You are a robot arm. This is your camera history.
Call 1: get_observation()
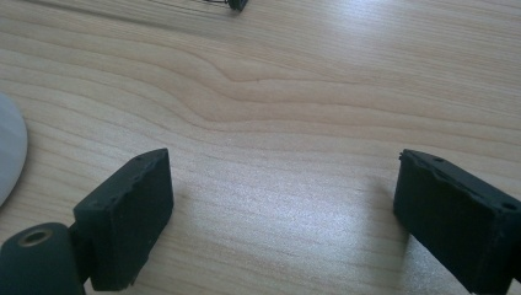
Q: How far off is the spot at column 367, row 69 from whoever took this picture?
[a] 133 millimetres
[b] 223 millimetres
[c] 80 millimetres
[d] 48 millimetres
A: a
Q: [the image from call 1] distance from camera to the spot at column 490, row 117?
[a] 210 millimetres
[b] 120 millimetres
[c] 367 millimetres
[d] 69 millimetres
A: b
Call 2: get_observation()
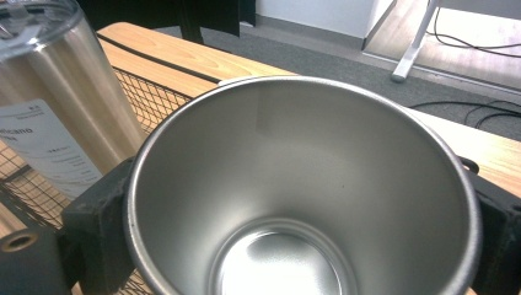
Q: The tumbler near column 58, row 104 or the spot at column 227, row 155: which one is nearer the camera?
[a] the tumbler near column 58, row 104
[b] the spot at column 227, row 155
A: b
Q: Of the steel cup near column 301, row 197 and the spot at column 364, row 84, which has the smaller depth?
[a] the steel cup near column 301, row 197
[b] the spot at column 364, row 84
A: a
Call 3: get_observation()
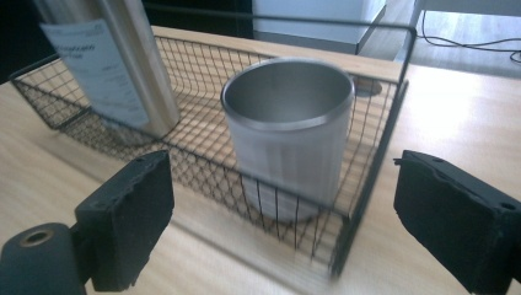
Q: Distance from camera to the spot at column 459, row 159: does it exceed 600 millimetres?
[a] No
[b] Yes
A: a
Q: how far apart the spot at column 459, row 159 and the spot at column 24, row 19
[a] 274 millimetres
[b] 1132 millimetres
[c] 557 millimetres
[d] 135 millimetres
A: b
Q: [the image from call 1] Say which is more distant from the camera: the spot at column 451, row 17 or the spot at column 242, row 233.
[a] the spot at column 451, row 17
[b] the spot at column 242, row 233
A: a
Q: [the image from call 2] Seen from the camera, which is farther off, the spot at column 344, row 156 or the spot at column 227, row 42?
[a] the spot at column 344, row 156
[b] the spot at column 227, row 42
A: b
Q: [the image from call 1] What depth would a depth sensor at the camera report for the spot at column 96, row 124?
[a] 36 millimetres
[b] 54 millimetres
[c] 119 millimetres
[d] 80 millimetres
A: c
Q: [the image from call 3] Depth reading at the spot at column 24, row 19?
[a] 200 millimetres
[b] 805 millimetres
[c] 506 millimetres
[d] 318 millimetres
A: b
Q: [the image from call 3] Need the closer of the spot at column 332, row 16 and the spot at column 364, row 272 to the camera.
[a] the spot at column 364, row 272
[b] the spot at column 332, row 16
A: a
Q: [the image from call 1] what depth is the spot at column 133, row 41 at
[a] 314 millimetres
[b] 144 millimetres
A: b
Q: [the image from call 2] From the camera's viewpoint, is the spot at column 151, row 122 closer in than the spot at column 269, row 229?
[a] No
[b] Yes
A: a
